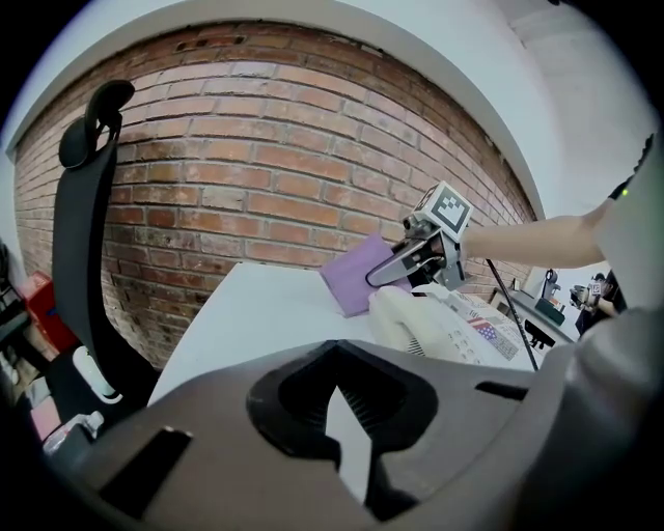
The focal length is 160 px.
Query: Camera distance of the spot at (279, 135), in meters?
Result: 0.295 meters
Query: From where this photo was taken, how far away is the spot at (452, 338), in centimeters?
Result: 19.3 centimeters
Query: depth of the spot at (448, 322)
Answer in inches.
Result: 8.9 inches
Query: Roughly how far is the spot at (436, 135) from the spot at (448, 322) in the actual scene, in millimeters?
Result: 559 millimeters
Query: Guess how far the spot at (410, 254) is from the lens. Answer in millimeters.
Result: 210 millimeters
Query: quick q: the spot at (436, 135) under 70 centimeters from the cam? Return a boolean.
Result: true
